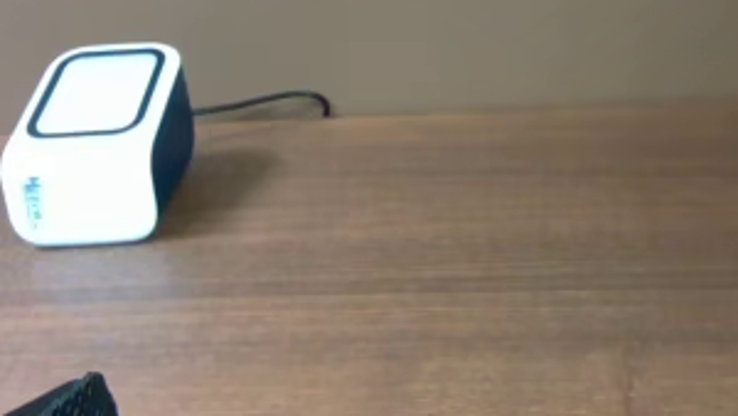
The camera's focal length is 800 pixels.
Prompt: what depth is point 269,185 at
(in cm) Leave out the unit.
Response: 55.6

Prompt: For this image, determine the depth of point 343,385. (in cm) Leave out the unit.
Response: 37.9

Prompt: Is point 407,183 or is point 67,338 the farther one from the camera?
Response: point 407,183

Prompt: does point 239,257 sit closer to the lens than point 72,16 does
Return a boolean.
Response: true

